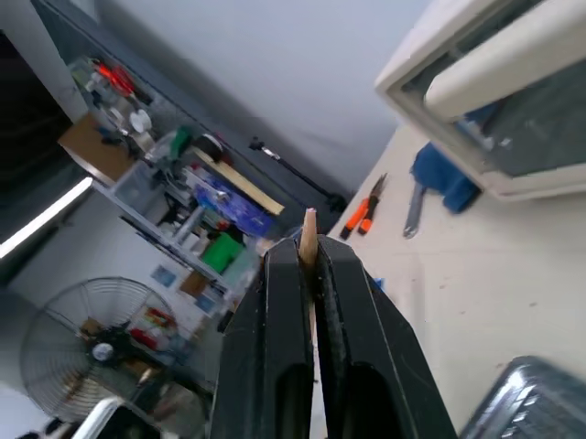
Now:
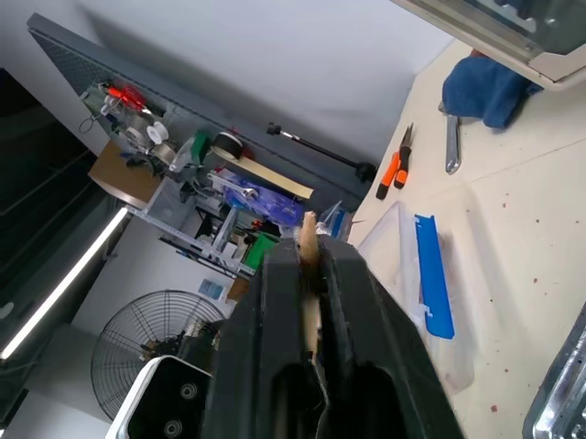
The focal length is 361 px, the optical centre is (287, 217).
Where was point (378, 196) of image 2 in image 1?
[342, 235]
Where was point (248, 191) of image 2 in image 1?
[220, 194]
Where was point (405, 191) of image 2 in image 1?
[365, 240]
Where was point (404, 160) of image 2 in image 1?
[371, 209]
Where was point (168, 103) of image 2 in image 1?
[156, 94]
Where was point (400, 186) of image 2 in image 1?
[363, 233]
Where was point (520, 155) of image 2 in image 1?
[465, 243]
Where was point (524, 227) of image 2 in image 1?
[453, 313]
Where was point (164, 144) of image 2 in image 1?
[145, 132]
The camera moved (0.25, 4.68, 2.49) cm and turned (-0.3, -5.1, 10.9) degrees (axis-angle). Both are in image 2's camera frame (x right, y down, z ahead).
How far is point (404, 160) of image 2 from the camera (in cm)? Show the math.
In image 1: (371, 209)
Lens distortion: small
With the camera's turn undone = (371, 209) rotated by (0.3, 5.1, -10.9) degrees = (402, 188)
Disparity in y = 188 - 160 = 28 px
Pixels from centre = 188 - 217 = -29 px
Depth = (focal length * move down - pixels from centre * move ahead) / disparity = (361 * 4.68 - (-29) * 2.49) / 28 = (1689.48 - (-72.21)) / 28 = 1761.69 / 28 = 62.9 cm
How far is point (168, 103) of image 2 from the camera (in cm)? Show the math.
In image 1: (156, 94)
Lens distortion: small
With the camera's turn undone = (156, 94) rotated by (0.3, 5.1, -10.9) degrees = (171, 119)
Disparity in y = 119 - 103 = 16 px
Pixels from centre = 119 - 217 = -98 px
Depth = (focal length * move down - pixels from centre * move ahead) / disparity = (361 * 4.68 - (-98) * 2.49) / 16 = (1689.48 - (-244.02)) / 16 = 1933.5 / 16 = 120.8 cm
